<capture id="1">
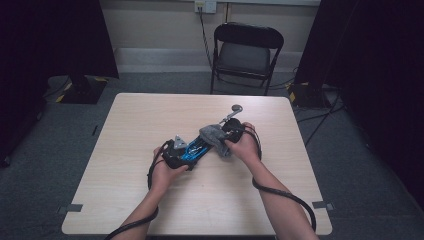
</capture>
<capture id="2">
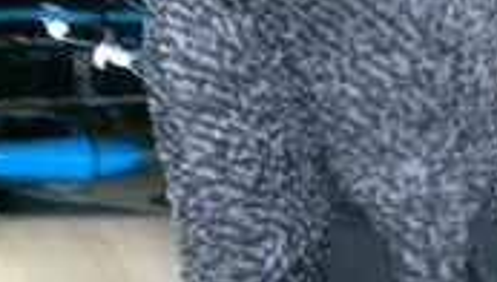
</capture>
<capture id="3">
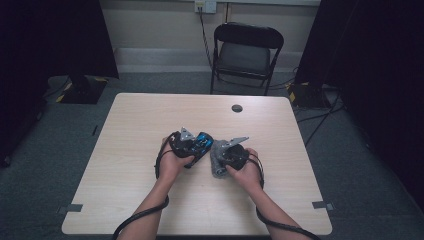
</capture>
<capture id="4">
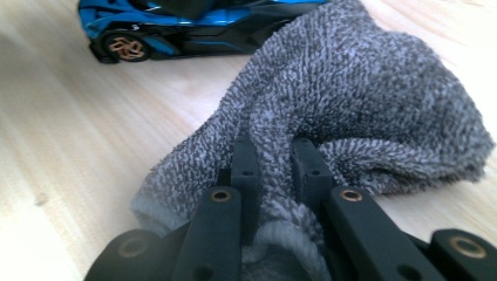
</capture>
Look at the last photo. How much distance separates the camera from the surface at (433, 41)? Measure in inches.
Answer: 5.9 inches
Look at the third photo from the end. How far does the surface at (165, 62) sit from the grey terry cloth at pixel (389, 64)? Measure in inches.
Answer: 1.3 inches
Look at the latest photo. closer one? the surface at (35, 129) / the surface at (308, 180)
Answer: The surface at (308, 180)
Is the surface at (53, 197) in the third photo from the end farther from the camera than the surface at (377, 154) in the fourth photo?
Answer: Yes
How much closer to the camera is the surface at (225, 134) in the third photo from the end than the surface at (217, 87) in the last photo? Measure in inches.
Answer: 1.7 inches
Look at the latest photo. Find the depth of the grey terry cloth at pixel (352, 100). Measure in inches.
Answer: 3.2 inches
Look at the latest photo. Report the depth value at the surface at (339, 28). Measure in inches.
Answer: 3.4 inches
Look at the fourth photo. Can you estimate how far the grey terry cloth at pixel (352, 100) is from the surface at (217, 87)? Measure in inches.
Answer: 3.1 inches
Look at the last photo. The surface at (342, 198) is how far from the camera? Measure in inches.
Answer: 2.7 inches
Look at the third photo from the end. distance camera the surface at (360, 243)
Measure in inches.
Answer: 3.5 inches
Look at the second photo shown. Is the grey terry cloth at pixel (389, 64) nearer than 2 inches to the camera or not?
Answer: No
